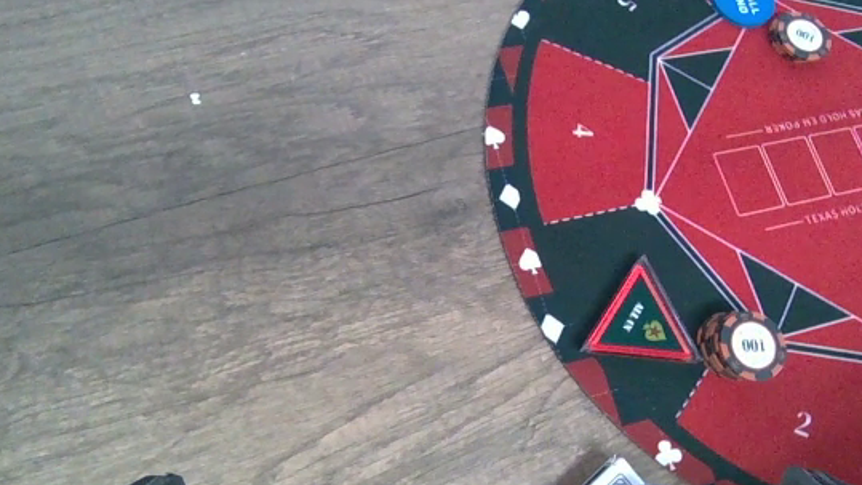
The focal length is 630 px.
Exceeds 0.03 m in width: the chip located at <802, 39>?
Yes
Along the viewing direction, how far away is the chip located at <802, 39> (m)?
0.440 m
